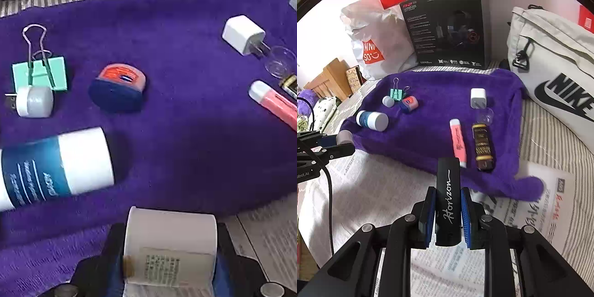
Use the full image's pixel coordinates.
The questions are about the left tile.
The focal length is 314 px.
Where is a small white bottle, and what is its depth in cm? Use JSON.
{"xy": [171, 247], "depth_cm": 10.1}
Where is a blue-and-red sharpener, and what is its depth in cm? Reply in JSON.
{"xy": [119, 87], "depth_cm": 21.3}
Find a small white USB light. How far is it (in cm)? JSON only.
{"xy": [32, 103], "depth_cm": 19.8}
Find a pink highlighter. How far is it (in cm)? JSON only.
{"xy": [292, 115], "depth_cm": 23.5}
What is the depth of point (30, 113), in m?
0.202
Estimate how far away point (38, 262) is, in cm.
13.6
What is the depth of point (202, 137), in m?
0.224
